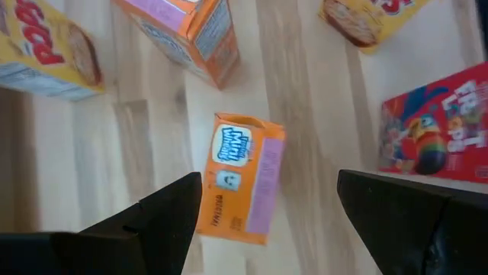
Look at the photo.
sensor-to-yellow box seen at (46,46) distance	20.4 centimeters
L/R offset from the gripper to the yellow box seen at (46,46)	left 17.8 centimeters
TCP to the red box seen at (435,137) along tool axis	7.3 centimeters
